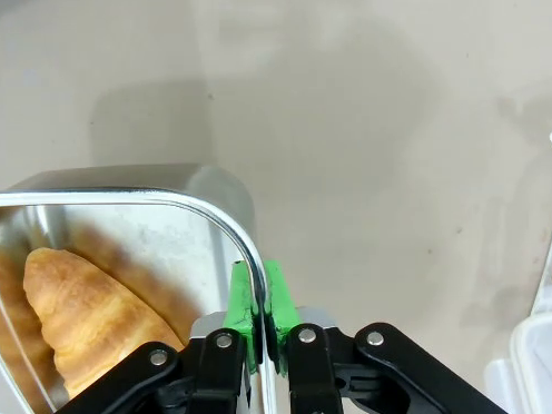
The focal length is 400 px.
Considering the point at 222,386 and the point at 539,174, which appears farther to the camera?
the point at 539,174

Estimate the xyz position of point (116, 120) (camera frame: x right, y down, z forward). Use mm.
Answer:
(-105, -56, 247)

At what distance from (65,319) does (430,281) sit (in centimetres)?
23.9

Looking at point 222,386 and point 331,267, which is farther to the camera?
point 331,267

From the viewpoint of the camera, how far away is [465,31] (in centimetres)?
21.6

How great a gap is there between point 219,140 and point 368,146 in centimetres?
9.3

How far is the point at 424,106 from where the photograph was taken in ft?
0.770

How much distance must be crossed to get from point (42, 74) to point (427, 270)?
30.5 cm

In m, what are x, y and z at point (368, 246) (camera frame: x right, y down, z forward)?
(0.063, 0.027, 0.269)

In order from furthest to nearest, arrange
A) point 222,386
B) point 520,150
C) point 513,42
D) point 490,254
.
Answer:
point 490,254, point 520,150, point 513,42, point 222,386

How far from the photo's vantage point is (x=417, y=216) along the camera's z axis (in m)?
0.260

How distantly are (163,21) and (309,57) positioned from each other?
0.093 meters

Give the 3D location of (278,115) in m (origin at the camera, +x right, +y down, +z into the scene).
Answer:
(0.002, -0.056, 0.241)

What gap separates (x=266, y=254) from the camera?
0.901 ft

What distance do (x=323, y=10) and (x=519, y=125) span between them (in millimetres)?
150

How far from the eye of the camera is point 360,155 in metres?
0.248

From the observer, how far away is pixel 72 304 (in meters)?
0.180

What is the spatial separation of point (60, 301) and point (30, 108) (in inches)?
5.91

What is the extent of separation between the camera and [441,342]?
296 millimetres

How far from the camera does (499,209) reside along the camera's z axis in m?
0.256

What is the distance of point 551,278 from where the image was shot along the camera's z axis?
0.273m

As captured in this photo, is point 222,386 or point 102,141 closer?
point 222,386

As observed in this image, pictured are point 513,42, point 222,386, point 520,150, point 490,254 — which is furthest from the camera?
point 490,254
